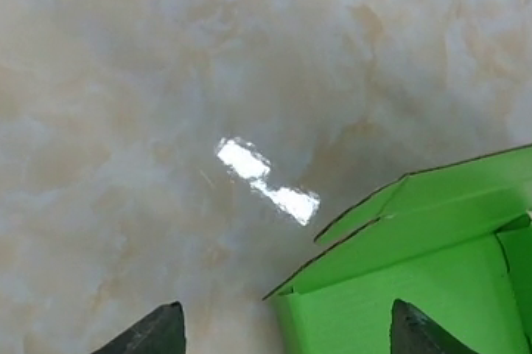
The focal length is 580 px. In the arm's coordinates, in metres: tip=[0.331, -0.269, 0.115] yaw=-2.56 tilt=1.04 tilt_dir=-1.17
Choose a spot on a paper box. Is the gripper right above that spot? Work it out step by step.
Paper box: pixel (478, 297)
Spot straight below the gripper: (218, 321)
Gap right in the picture ~ 0.129 m
Gap up in the picture ~ 0.012 m
Picture right, in the arm's axes = (cos(yaw), sin(yaw)) = (cos(-2.56), sin(-2.56)) = (-0.836, -0.549)
Picture up, in the arm's axes = (-sin(yaw), cos(yaw)) = (0.549, -0.836)
Move = gap right * picture right + gap up * picture up = 0.129 * (-0.836, -0.549) + 0.012 * (0.549, -0.836) = (-0.101, -0.081) m
New position = tip + move = (0.331, -0.269) + (-0.101, -0.081) = (0.230, -0.350) m
Length of the move = sqrt((-0.101)**2 + (-0.081)**2) = 0.129 m
Lined up (within 0.02 m)? 0.129 >= 0.02, so no
